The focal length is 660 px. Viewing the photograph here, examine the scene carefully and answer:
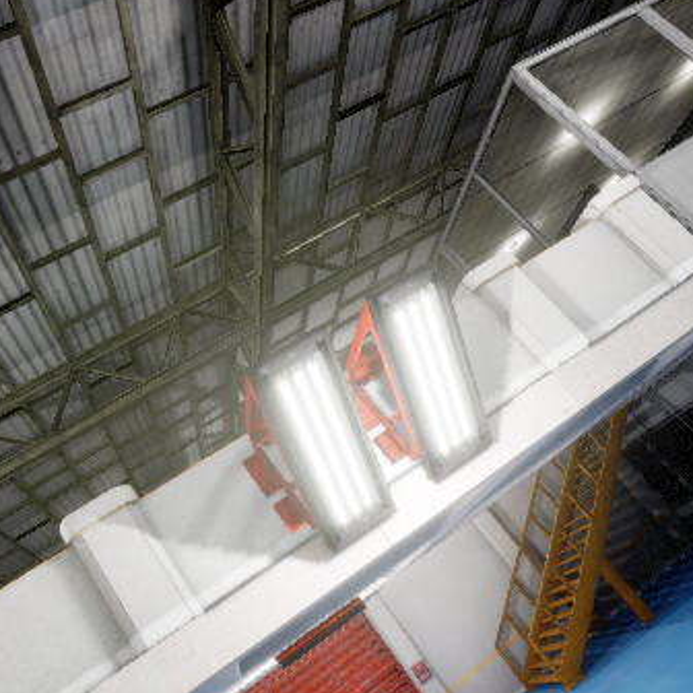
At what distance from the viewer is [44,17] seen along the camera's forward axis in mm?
5964

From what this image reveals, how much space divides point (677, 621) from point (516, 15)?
11229mm

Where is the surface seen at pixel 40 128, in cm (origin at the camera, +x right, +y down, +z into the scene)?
(-315, -219, 672)

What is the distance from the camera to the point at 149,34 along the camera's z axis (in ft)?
22.4

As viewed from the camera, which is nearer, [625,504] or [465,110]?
[465,110]

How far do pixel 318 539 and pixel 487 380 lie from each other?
206 centimetres

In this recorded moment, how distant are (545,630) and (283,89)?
13676 millimetres

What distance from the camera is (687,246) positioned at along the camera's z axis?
22.3 ft

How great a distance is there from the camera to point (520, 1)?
10773 millimetres

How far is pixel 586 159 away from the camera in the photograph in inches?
455

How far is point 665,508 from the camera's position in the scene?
18.2 metres

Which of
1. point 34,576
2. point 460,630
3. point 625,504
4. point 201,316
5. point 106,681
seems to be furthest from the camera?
point 625,504

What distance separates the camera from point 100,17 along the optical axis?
633 centimetres

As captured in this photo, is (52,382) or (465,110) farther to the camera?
(465,110)

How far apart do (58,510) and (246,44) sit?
34.5 feet

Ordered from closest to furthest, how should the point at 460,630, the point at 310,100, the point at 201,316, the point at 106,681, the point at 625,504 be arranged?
the point at 106,681 < the point at 310,100 < the point at 201,316 < the point at 460,630 < the point at 625,504

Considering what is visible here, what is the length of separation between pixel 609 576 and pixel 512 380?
10893 mm

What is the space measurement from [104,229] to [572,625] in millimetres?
12223

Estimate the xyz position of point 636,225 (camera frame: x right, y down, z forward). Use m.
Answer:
(2.75, -1.11, 6.86)

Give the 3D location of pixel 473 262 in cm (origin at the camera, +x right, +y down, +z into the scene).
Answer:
(212, -137, 1193)

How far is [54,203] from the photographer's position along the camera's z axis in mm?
7519

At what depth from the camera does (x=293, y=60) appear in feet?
27.8

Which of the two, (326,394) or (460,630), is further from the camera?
(460,630)
